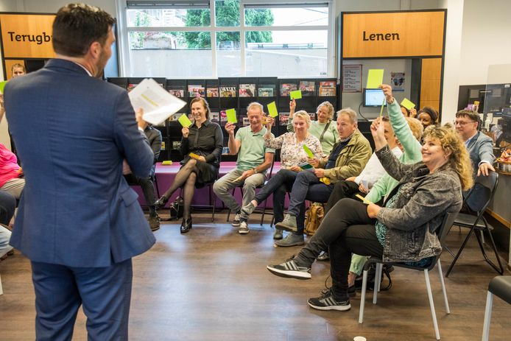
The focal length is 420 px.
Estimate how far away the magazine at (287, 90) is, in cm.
646.9
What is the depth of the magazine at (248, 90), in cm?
643.8
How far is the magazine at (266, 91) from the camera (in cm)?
645.3
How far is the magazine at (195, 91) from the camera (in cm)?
644.9
